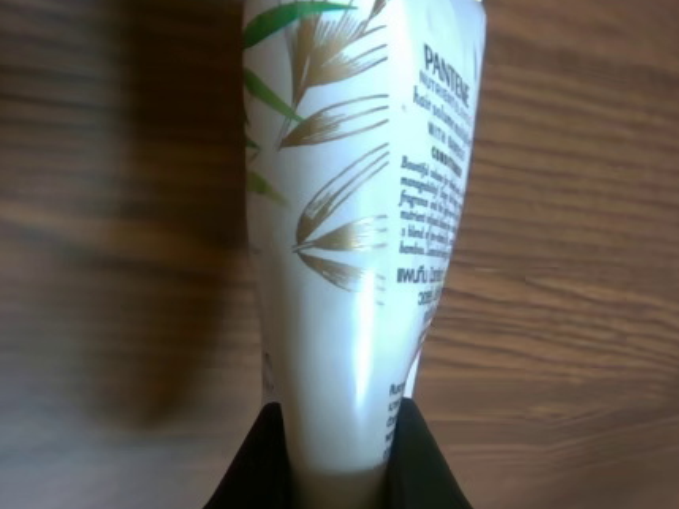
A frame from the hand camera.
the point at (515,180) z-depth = 22.7 cm
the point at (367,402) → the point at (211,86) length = 12.0 cm
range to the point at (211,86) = 15.6 cm
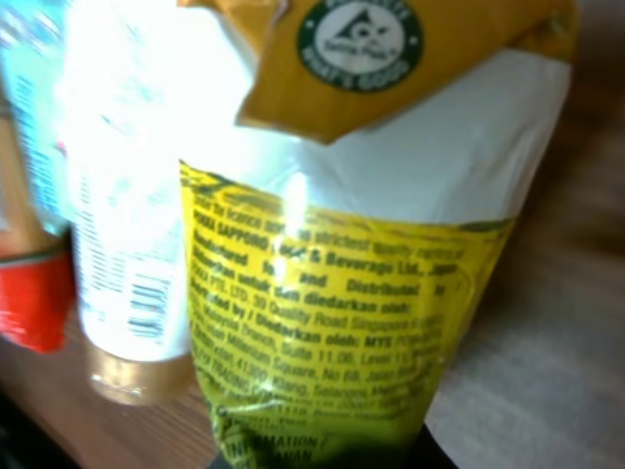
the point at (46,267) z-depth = 23.9 cm
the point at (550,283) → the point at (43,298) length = 25.4 cm
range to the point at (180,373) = 17.1 cm
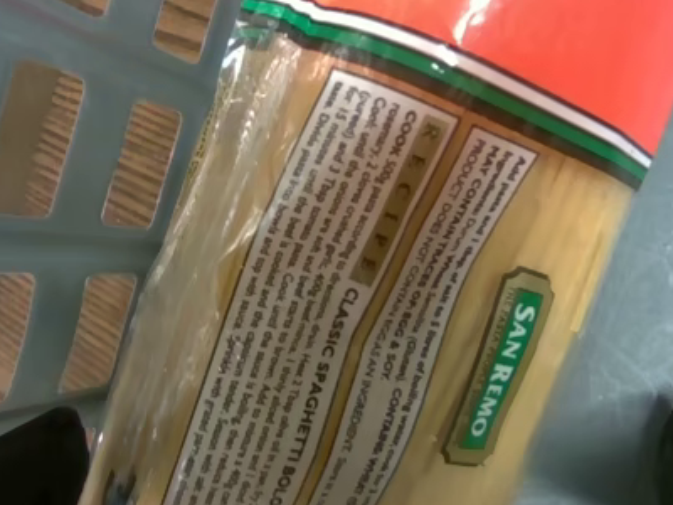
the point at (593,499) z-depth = 10.1 cm
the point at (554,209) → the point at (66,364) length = 9.5 cm
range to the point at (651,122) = 8.2 cm
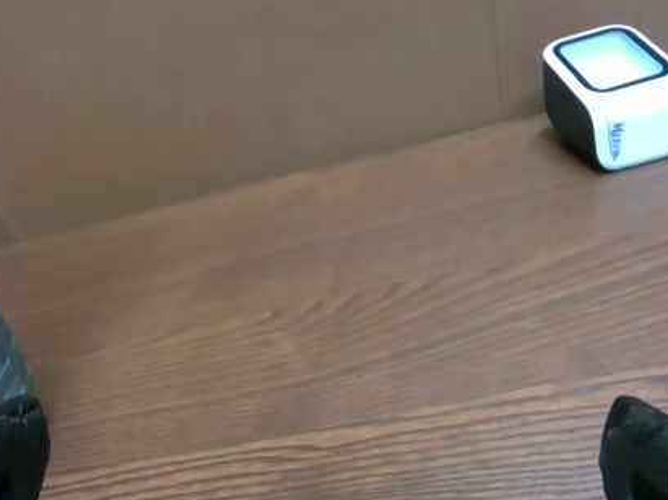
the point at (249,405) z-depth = 33.3 cm
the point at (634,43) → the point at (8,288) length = 66.7 cm
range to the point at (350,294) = 40.3 cm
